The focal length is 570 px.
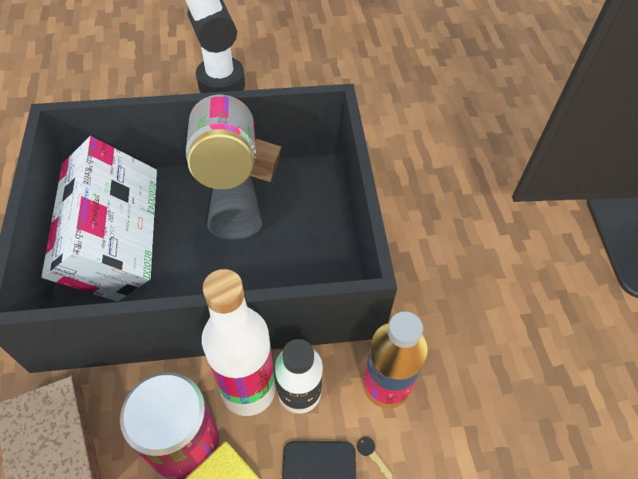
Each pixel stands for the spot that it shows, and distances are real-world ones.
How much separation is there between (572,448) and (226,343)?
0.39 m

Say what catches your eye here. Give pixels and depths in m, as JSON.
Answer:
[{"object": "block", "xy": [265, 160], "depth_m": 0.704}, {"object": "box", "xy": [102, 222], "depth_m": 0.634}, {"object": "key", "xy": [370, 452], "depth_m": 0.591}, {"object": "bottle", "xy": [299, 377], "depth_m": 0.545}]

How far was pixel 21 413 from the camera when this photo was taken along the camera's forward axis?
57.6 centimetres

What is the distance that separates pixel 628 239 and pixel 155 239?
2.003 ft

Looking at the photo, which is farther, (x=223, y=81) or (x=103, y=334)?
(x=223, y=81)

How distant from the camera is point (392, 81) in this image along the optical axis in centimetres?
91.2

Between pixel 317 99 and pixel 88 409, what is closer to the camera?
pixel 88 409

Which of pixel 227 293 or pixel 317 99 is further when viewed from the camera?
pixel 317 99

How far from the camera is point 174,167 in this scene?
80.1 cm

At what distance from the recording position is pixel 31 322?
21.28 inches

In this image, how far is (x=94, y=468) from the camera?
1.846 feet

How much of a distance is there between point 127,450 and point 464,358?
37.9cm

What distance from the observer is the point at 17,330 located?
0.55m

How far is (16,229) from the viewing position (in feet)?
1.98

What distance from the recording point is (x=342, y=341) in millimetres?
659

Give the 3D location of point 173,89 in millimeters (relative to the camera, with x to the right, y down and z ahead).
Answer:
(-228, -234, 893)

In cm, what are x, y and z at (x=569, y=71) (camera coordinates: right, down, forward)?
(41.0, -27.4, 93.3)

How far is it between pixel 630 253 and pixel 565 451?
10.90 inches
